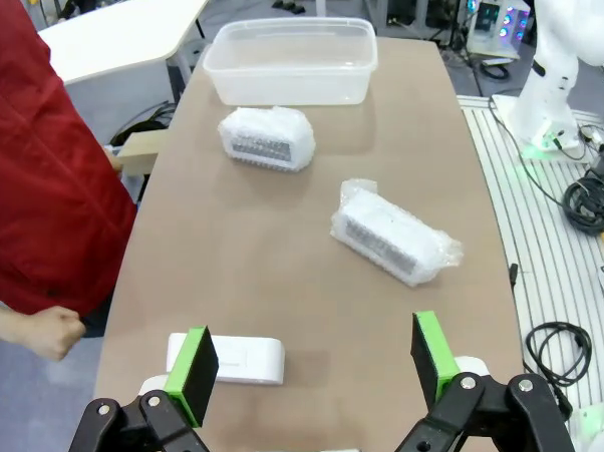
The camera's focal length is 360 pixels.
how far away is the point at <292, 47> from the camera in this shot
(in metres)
0.764
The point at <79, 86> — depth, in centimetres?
239.5
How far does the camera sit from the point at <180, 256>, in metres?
0.537
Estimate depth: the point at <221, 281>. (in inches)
20.1
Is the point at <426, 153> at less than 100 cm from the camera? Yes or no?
Yes
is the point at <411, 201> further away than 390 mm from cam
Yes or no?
Yes
